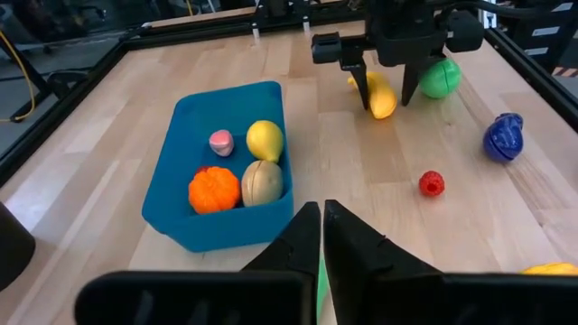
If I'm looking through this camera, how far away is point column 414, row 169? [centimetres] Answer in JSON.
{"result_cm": 31.3}
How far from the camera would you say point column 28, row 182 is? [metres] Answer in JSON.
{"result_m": 0.390}
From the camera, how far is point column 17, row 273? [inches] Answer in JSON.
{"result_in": 11.3}
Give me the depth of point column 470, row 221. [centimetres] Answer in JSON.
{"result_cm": 26.2}
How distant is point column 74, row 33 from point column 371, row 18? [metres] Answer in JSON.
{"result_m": 4.203}
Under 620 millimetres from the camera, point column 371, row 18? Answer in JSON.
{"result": true}
